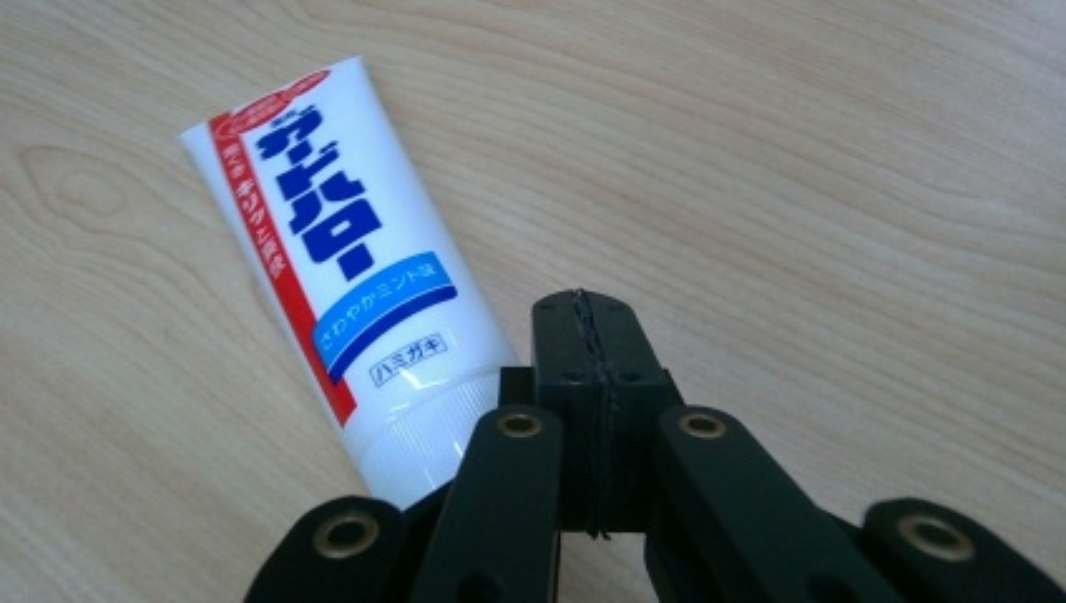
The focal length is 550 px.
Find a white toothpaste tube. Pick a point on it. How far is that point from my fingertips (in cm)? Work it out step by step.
Where the fingertips would meet: at (575, 332), depth ≈ 11.2 cm
White toothpaste tube: at (300, 159), depth ≈ 14.9 cm
Ahead = object depth - fingertip depth = 14.9 - 11.2 = 3.7 cm
Right of the fingertips ≈ -7.2 cm
Down from the fingertips ≈ -4.5 cm
Straight-line distance = sqrt(ahead^2 + right^2 + down^2) = sqrt(3.7^2 + (-7.2)^2 + (-4.5)^2) = 9.3 cm
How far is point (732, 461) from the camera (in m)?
0.063
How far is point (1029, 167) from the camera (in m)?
0.164
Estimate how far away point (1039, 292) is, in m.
0.147
